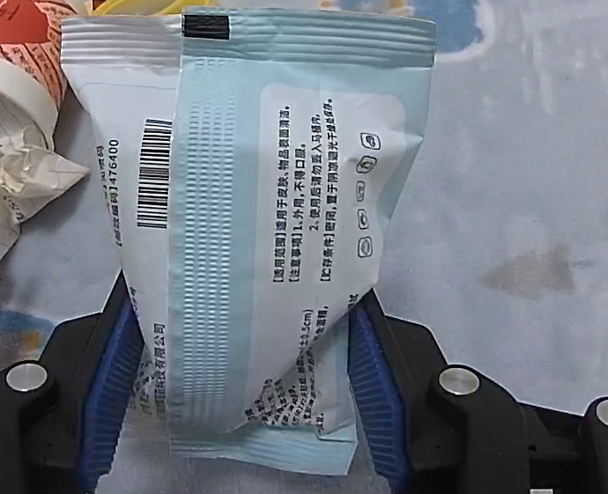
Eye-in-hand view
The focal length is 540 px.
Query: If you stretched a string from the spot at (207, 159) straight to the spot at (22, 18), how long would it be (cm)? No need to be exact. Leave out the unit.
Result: 18
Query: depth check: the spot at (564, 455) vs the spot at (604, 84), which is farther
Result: spot at (604, 84)
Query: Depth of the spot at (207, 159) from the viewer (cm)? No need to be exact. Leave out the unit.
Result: 9
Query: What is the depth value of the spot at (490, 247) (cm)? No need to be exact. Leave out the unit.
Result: 17
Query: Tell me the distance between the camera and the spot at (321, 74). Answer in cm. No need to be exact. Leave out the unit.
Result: 10
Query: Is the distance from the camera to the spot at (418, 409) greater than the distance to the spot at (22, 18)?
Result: No.
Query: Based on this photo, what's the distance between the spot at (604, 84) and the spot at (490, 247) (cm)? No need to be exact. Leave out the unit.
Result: 9
